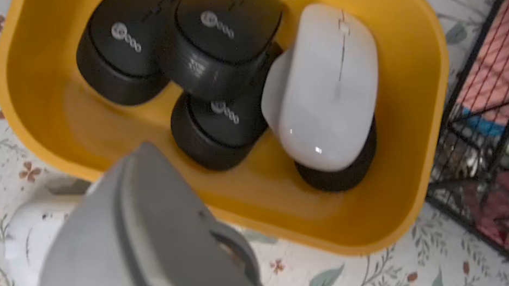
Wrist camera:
> If the image is rotated 180 degrees, which side of the white mouse at 321,84 does the black mouse at 118,47 end up on: right or left?
a) left
b) right
b
> In a list sorted by decreasing x-coordinate, would an object exactly at the image centre come before or after the black mouse at 118,47?
a) after
b) before
b
